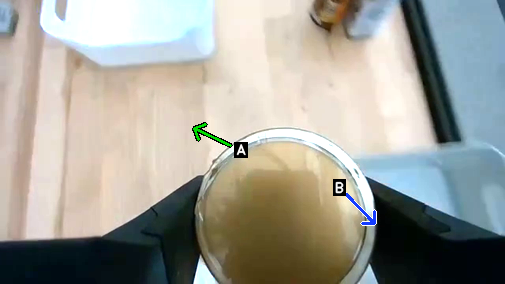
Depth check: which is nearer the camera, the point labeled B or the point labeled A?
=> point labeled B
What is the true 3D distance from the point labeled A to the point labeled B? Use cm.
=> 29.3
